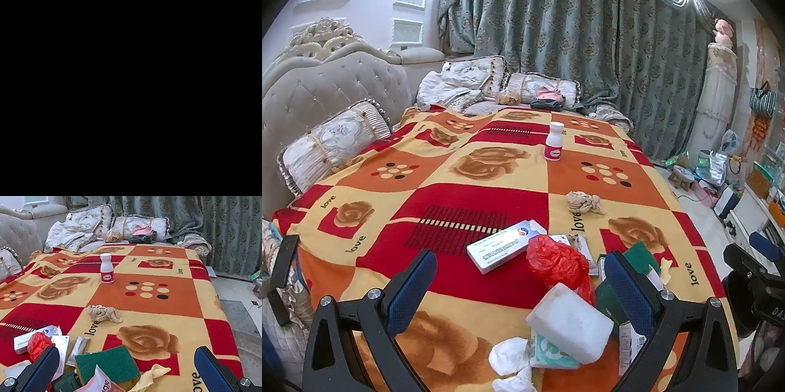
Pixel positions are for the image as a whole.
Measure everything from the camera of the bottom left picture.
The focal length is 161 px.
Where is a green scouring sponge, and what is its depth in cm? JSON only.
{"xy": [107, 365], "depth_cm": 25.3}
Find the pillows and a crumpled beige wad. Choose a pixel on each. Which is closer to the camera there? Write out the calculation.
Pillows: at (92, 222), depth ≈ 174.3 cm
Crumpled beige wad: at (104, 313), depth ≈ 39.5 cm
Comparison: 39.5 < 174.3
Closer: crumpled beige wad
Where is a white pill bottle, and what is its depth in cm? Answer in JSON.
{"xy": [107, 271], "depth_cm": 57.2}
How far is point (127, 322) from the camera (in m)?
0.397
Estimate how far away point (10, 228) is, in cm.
104.7
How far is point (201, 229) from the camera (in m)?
1.624
